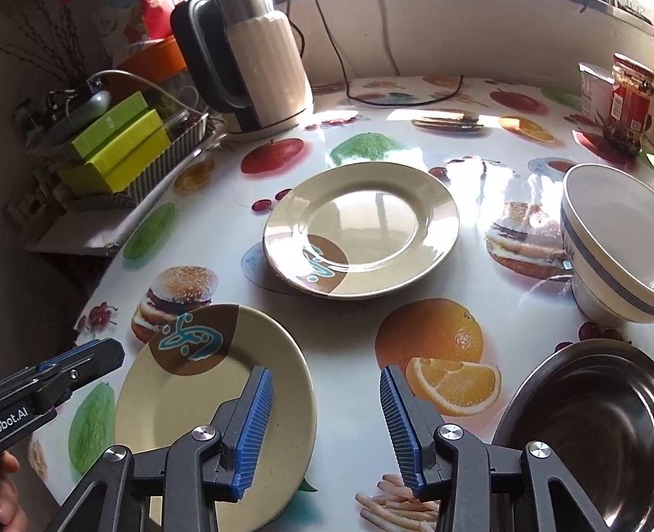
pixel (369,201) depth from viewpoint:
24.9 cm.
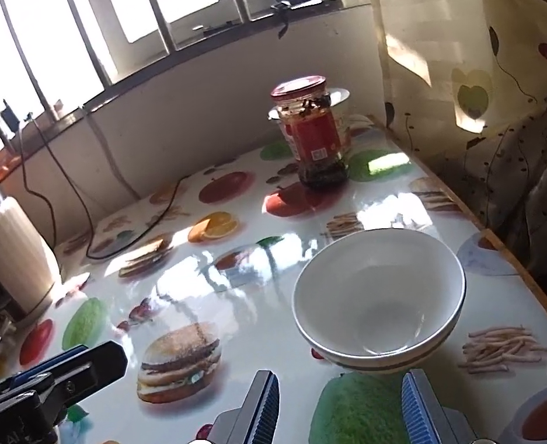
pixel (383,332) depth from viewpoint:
24.6 cm.
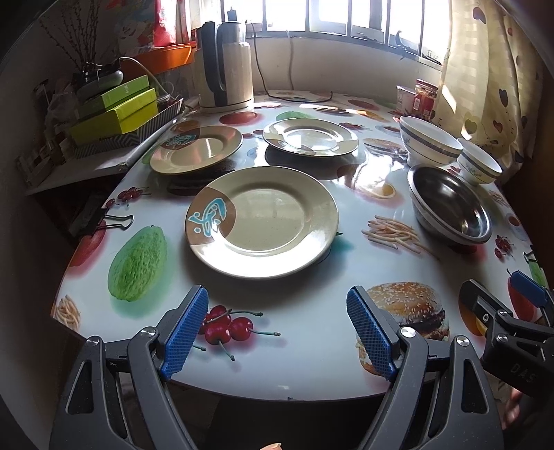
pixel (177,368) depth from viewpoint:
6.6 cm.
